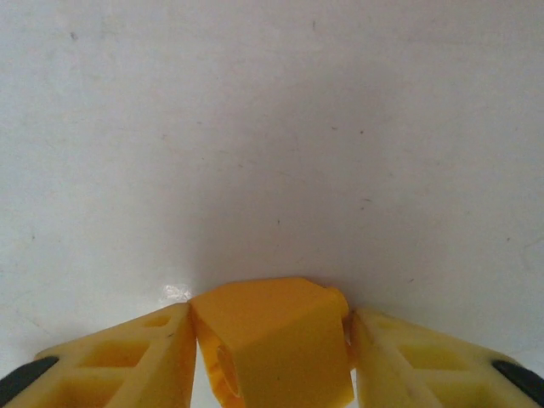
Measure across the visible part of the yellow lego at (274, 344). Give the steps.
Actual size ≈ 3.9 cm
Edges: (202, 349), (344, 340)
Apparent size = √((344 − 202)² + (349 − 340)²) = 142 px
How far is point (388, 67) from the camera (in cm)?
7.7
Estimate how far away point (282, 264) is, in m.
0.094
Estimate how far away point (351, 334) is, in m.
0.092
